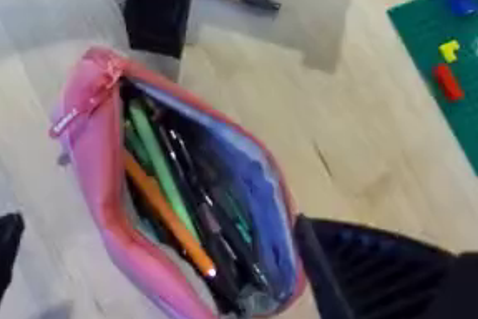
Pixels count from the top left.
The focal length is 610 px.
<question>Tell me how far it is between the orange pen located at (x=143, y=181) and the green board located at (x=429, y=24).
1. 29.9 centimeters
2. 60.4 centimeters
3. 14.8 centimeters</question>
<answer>1. 29.9 centimeters</answer>
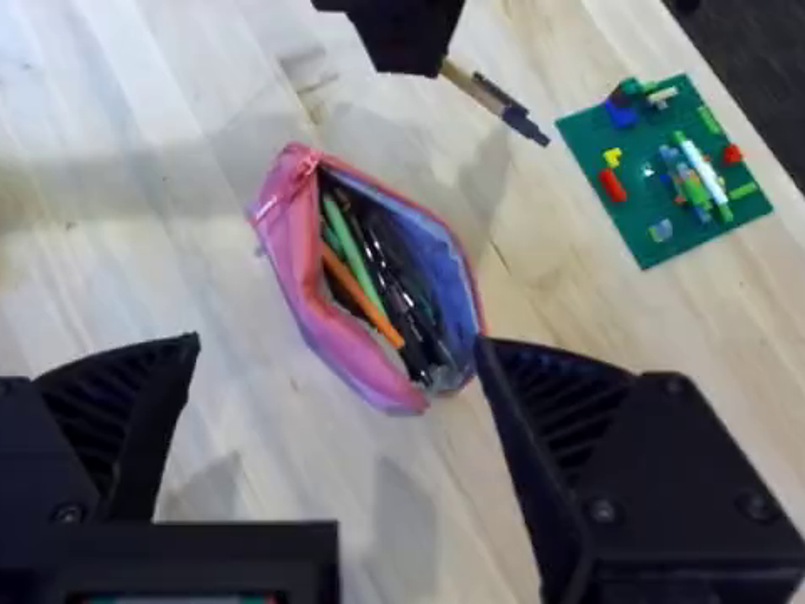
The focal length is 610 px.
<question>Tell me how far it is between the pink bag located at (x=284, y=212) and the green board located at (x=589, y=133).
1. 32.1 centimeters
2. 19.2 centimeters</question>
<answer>1. 32.1 centimeters</answer>
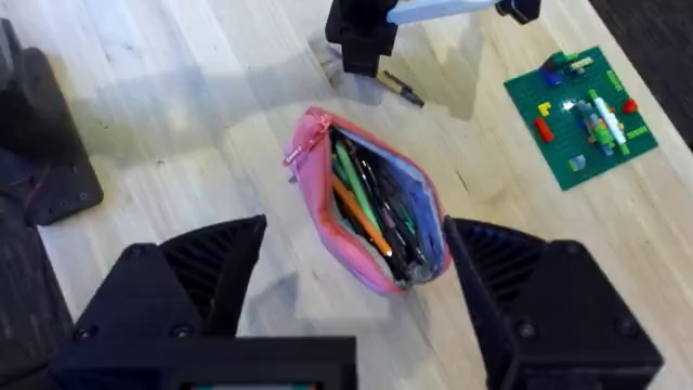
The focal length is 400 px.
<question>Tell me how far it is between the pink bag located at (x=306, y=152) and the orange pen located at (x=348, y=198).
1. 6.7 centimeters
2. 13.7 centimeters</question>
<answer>1. 6.7 centimeters</answer>
